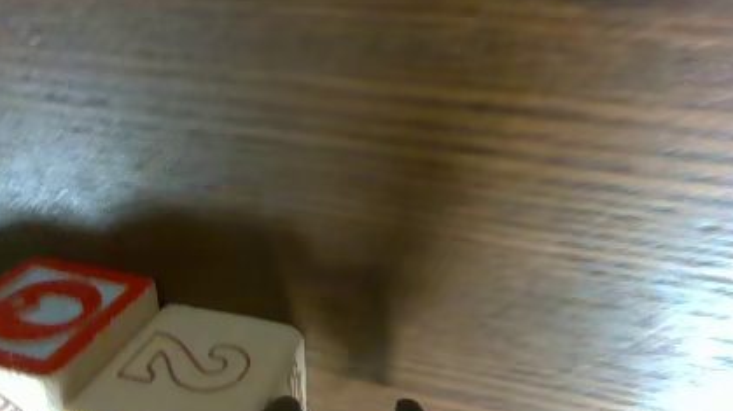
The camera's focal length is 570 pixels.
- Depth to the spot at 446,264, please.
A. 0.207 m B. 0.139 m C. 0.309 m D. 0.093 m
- D
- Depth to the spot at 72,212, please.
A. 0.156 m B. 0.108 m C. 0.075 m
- B
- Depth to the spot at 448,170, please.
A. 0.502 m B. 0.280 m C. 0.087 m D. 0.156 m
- C
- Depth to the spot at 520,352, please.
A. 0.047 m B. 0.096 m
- B
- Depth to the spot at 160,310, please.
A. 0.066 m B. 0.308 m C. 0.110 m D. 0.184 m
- C
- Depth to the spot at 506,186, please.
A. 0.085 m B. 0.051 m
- A
